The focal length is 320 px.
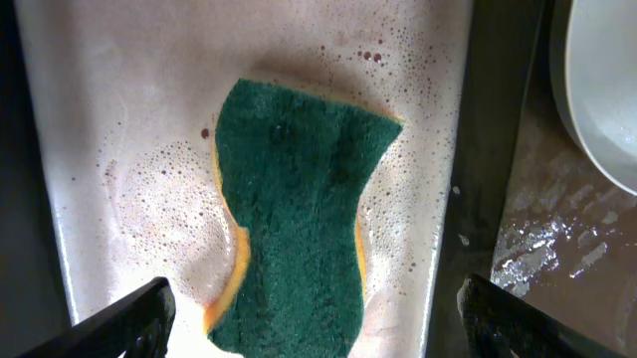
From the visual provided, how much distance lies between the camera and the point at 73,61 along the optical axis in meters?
0.12

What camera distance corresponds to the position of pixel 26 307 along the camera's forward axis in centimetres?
13.8

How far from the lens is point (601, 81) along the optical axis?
0.15m

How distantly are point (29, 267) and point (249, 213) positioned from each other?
4.02 inches

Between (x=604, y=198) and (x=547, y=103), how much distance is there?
6.5cm

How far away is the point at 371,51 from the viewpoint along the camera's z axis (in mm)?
135

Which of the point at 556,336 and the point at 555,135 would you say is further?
the point at 555,135

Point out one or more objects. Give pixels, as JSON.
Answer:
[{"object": "small black-rimmed tray", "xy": [488, 149]}]

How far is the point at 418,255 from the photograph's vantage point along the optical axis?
0.526 feet

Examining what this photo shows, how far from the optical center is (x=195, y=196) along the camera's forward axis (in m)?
0.14

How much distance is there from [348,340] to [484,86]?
0.415 feet

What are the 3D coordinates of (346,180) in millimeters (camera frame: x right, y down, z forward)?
(10, 0, 120)

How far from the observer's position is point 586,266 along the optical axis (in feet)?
0.60

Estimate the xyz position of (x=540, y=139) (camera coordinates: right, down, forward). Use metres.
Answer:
(0.111, -0.020, 0.160)

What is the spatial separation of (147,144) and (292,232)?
72mm

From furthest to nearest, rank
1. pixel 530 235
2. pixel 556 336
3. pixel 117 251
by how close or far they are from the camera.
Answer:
pixel 530 235
pixel 117 251
pixel 556 336

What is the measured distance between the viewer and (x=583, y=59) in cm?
14.6

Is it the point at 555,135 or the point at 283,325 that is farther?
the point at 555,135
